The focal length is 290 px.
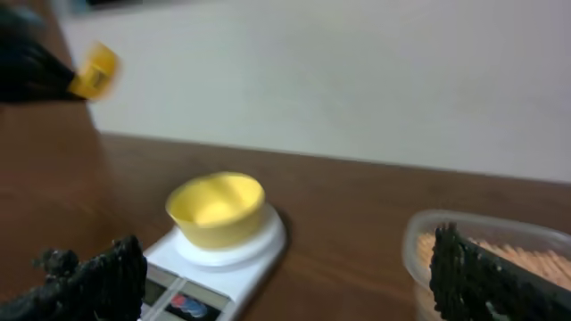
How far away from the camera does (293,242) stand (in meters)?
0.40

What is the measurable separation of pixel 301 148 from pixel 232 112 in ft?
0.65

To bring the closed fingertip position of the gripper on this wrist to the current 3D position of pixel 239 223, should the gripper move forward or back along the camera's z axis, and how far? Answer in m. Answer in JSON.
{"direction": "forward", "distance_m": 0.235}

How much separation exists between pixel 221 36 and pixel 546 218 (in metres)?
0.67

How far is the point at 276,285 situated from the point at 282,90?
435mm

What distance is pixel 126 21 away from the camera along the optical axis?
75.3 centimetres

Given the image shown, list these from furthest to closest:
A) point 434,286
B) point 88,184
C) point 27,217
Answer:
1. point 88,184
2. point 27,217
3. point 434,286

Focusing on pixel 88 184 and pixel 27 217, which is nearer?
pixel 27 217

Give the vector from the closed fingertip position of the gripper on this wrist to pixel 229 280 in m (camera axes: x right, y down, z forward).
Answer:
(-0.059, 0.102, 0.230)

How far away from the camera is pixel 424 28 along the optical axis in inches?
19.63

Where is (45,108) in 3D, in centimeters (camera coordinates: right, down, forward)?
(-71.4, -15.3, 86.4)

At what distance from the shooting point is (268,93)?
66.7cm

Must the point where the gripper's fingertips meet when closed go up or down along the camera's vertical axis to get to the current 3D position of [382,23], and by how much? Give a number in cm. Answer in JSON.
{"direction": "up", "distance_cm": 28.0}

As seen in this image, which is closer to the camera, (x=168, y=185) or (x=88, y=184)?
(x=168, y=185)

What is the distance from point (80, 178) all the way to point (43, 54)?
474 mm

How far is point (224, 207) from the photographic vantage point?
0.41 m

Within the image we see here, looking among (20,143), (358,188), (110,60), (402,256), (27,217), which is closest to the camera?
(110,60)

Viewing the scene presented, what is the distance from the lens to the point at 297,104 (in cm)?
65.0

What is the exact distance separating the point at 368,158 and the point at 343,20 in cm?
28.6

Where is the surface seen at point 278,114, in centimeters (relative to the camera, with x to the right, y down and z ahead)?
(-0.9, -10.4, 68.0)

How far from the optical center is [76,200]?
1.940 feet

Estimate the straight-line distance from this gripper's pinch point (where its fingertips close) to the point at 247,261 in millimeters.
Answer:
260

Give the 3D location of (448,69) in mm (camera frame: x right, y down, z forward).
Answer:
(293, -159, 508)

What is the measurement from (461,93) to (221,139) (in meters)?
0.56

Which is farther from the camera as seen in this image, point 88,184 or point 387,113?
point 88,184

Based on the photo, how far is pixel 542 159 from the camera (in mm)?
508

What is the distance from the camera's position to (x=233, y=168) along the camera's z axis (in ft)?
2.13
